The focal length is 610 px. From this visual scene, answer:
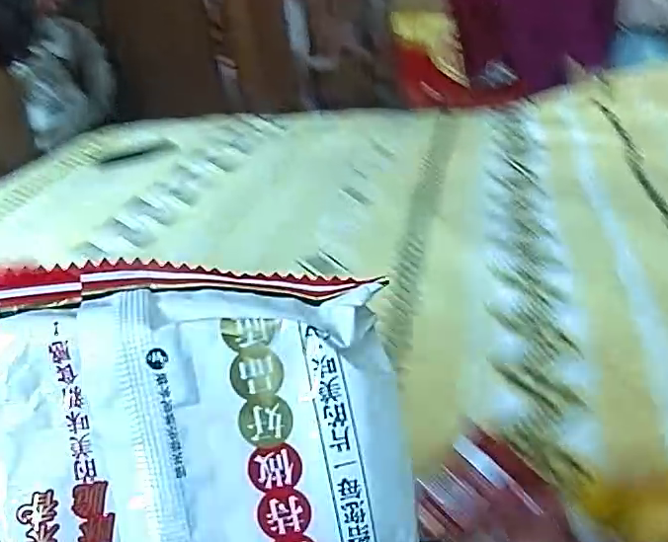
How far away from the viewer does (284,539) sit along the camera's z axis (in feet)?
0.295

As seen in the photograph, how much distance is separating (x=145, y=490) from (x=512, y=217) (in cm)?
68.5

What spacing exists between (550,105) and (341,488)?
3.963ft

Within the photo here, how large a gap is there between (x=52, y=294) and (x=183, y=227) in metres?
0.700

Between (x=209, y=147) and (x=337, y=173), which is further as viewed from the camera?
(x=209, y=147)

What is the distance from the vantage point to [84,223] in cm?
82.8

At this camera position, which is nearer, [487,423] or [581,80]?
[487,423]

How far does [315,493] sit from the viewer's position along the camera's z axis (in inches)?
3.67

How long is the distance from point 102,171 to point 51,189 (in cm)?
10.1

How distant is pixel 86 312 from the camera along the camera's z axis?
0.305 ft

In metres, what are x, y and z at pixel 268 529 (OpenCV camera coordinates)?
(-0.010, 0.041, 0.090)

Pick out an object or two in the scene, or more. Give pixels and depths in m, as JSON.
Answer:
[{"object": "white snack bag", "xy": [195, 512], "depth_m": 0.088}]

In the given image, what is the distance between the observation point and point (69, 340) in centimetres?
9.1

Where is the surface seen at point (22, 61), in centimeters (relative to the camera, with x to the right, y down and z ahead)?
(-103.1, -78.2, 184.2)

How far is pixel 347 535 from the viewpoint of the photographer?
93 millimetres

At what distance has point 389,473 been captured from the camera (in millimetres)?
98

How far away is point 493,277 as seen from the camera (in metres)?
0.595
